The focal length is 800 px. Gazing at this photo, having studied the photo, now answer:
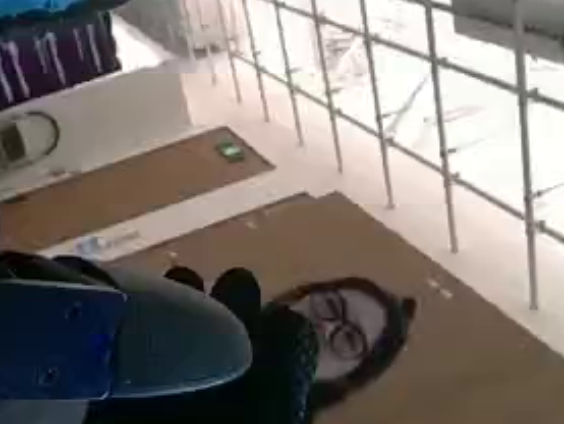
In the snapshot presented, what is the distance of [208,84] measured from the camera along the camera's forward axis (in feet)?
17.894

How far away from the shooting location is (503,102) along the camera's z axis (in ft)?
11.885

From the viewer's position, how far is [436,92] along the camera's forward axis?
391.8 centimetres

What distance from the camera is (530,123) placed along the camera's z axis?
139.54 inches

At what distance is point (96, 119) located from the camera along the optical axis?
4768mm

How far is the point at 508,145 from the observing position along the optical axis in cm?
370.2

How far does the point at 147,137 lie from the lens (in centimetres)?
489.0
